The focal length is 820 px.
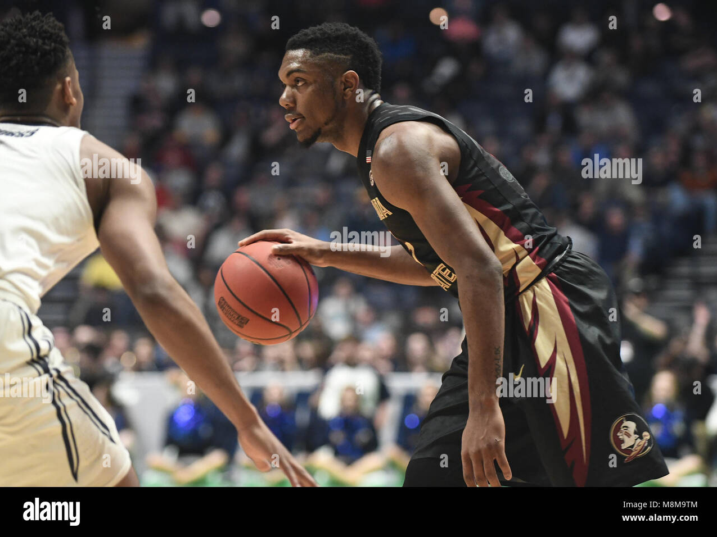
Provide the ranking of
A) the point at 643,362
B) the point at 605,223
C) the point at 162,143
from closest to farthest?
the point at 643,362 → the point at 605,223 → the point at 162,143

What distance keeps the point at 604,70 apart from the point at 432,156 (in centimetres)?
988

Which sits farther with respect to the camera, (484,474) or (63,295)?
(63,295)

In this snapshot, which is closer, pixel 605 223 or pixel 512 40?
pixel 605 223

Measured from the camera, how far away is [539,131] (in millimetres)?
11236

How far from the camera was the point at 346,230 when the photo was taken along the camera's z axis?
9532mm

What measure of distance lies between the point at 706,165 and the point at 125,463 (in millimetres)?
9588

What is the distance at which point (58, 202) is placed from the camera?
228cm

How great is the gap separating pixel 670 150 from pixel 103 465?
9713 millimetres

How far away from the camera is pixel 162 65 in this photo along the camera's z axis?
12890 millimetres

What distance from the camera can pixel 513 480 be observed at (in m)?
2.79

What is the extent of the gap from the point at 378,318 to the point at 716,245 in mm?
4376

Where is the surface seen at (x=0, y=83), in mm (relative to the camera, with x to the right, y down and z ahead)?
(-1100, -570, 2534)

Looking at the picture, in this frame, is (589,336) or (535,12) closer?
(589,336)

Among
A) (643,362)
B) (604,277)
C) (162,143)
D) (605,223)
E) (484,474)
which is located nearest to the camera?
(484,474)

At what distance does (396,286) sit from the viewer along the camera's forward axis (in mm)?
9757

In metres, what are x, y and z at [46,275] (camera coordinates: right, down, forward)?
(-0.87, 0.02, 2.29)

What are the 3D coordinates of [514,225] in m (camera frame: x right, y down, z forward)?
(0.55, -0.15, 2.90)

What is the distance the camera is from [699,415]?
7106 mm

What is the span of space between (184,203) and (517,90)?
5008 mm

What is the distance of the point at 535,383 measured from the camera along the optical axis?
2758mm

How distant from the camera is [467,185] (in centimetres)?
288
